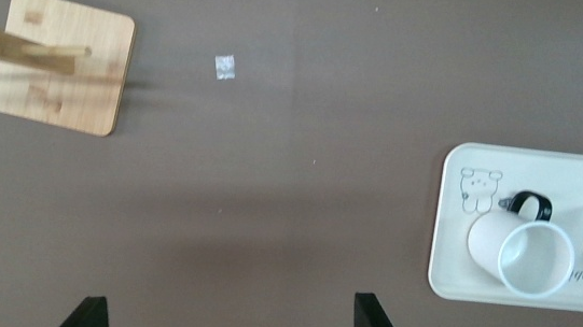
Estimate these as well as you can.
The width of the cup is 3.9 in.
